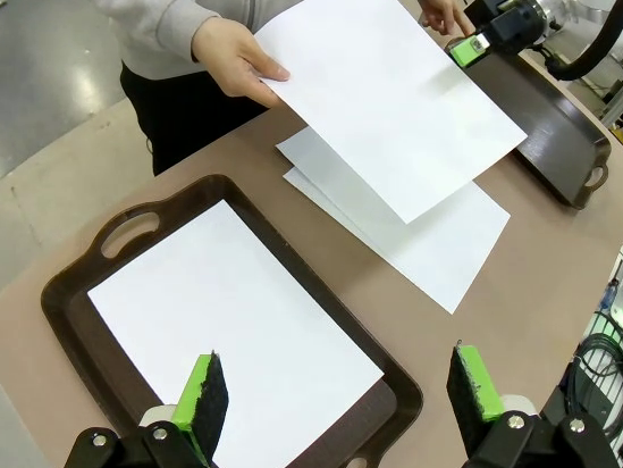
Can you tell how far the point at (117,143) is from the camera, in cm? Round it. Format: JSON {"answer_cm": 157}
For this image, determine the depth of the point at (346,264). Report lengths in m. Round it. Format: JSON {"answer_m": 0.52}
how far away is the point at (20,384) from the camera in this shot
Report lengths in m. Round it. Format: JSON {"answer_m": 0.38}
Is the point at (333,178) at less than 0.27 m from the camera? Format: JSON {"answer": false}
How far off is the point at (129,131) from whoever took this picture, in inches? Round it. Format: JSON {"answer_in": 63}
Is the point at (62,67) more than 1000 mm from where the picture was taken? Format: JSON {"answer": true}
